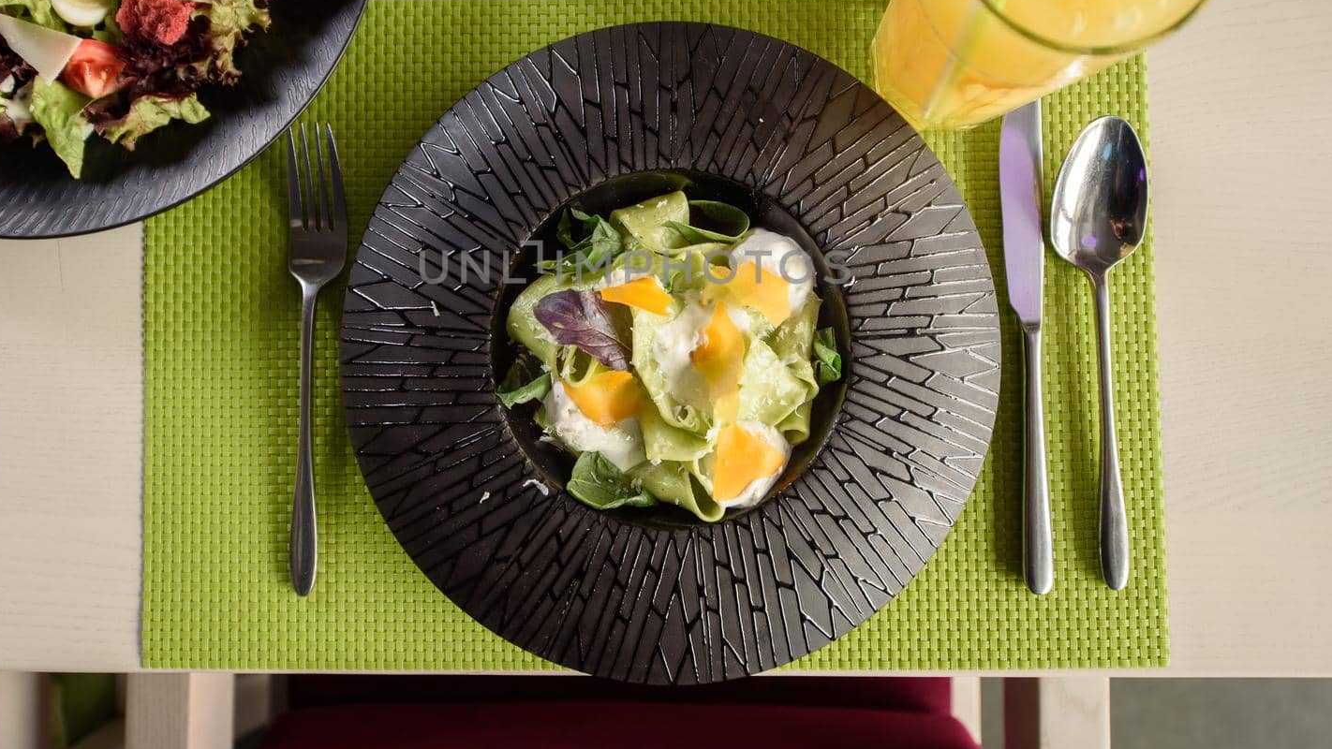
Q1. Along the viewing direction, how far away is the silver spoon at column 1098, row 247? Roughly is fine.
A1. That's 50 cm.

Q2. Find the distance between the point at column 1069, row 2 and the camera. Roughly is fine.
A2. It's 41 cm away.

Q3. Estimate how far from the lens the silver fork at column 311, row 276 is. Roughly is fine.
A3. That's 50 cm.

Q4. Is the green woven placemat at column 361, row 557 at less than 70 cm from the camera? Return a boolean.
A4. true

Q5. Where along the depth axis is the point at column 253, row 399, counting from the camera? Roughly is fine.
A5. That's 51 cm.

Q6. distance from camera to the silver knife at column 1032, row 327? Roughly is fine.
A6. Close to 50 cm.

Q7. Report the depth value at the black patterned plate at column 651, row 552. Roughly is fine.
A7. It's about 46 cm away.

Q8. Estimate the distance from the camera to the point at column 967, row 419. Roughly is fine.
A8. Maybe 47 cm.

